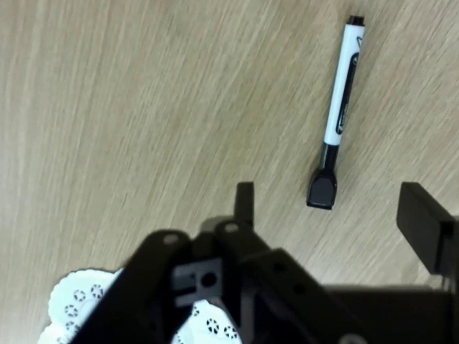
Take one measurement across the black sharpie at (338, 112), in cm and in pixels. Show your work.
Actual span ≈ 11.8 cm
Edge pixels: (319, 208), (359, 16)
Span in the image = sqrt((359 - 319)^2 + (208 - 16)^2) = 196 px
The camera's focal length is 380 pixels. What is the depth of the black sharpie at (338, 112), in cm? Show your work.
Depth = focal length * actual span / span in the image = 380 * 11.8 / 196 = 22.9 cm
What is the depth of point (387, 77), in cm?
21.5
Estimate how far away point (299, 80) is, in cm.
22.2
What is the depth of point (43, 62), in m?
0.242
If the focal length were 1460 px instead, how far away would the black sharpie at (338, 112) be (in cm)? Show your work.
Depth = focal length * actual span / span in the image = 1460 * 11.8 / 196 = 87.9 cm
